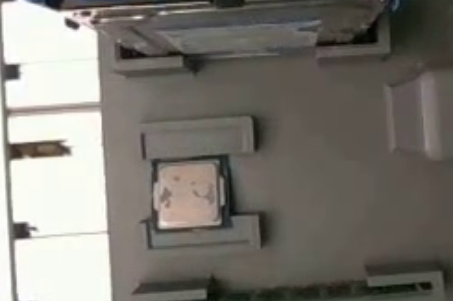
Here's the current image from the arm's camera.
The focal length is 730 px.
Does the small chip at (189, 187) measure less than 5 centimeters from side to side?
Yes
